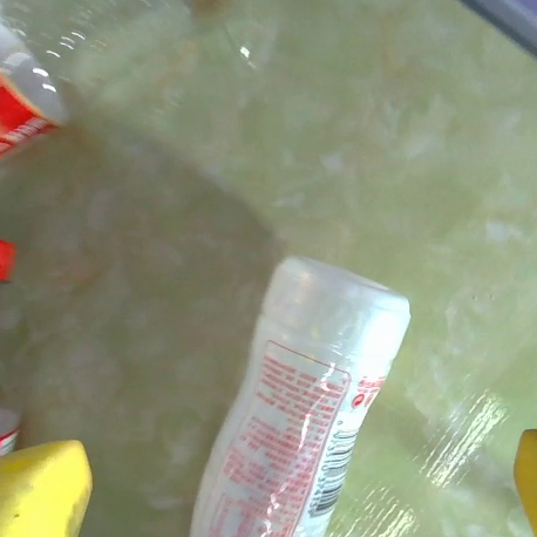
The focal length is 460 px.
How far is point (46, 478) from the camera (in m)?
0.08
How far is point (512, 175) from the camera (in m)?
0.22
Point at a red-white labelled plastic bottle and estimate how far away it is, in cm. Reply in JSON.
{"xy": [332, 326], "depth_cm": 15.9}
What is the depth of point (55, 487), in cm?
8.3
